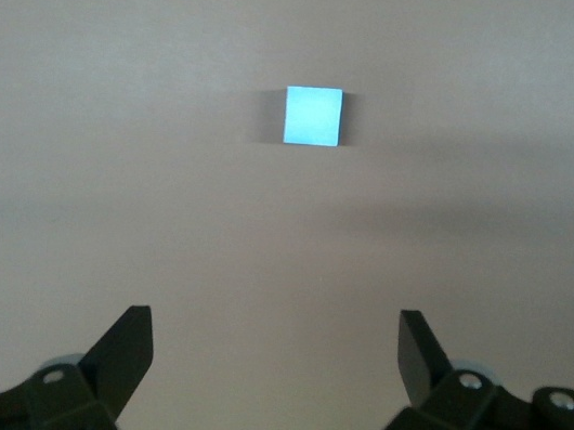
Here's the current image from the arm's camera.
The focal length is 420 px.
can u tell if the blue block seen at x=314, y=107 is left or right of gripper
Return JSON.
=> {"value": "right"}
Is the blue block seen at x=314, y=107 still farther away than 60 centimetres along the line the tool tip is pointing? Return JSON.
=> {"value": false}
